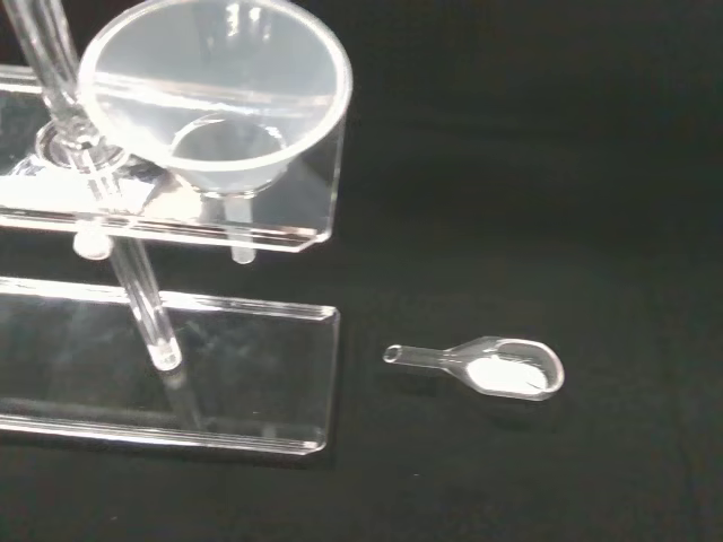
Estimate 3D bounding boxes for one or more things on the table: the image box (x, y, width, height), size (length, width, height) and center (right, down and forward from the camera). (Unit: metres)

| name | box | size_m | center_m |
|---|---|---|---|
| clear glass scoop | [384, 336, 180, 65] | [0.106, 0.030, 0.020] | [0.068, 0.058, 0.417] |

